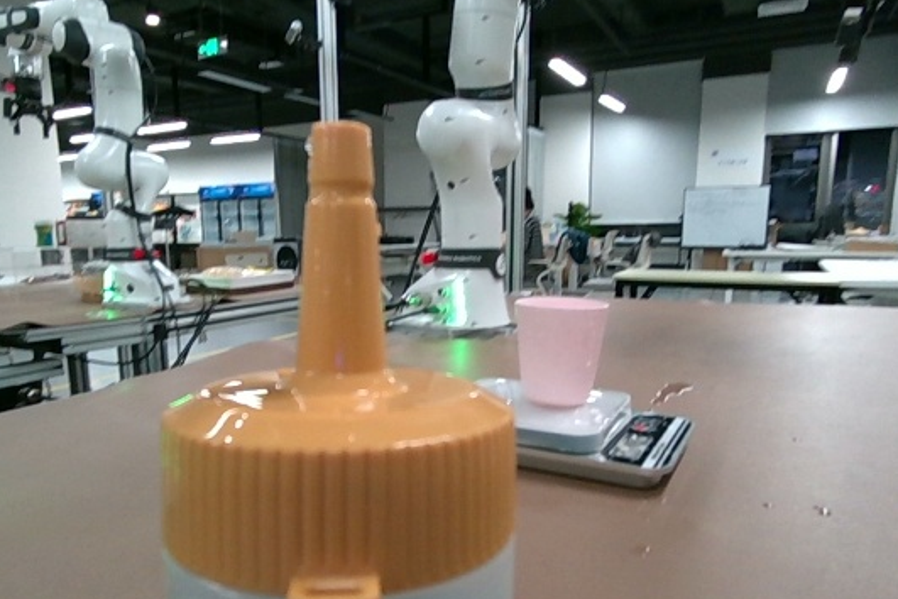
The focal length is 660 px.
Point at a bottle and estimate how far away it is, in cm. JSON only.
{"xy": [340, 486], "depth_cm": 7.8}
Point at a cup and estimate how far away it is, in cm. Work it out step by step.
Position in the image: (562, 330)
Opposite edges: (520, 351), (599, 351)
Span in pixels = 599 − 520 = 79 px
Physical span ≈ 6.4 cm
Depth = focal length × physical span ÷ span in pixels = 660 × 6.4 ÷ 79 = 53.5 cm
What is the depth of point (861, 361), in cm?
89.7
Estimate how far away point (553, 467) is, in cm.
49.1
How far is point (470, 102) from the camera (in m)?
1.112
